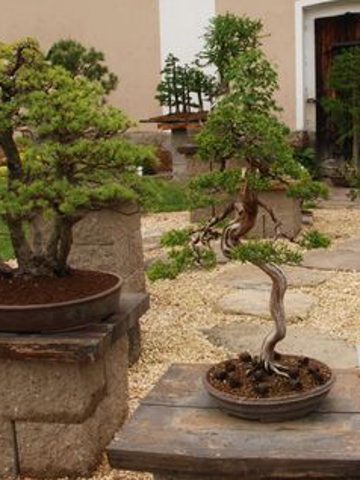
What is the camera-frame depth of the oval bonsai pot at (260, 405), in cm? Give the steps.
Edge pixels: (203, 386), (330, 390)
Physical size across the view ≈ 33.2 cm
Size in the image = √((330 - 203)² + (390 - 386)²) = 127 px
Focal length ≈ 880 px
Distance from the camera = focal length × physical size / size in the image = 880 × 33.2 / 127 = 230.0 cm
